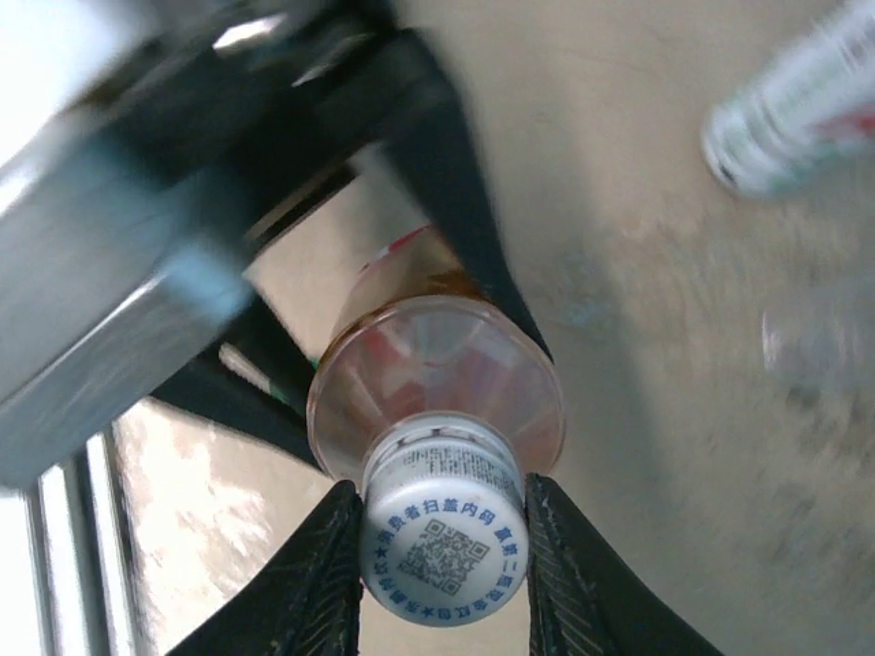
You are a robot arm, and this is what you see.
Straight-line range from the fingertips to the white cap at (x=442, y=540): 9 millimetres.
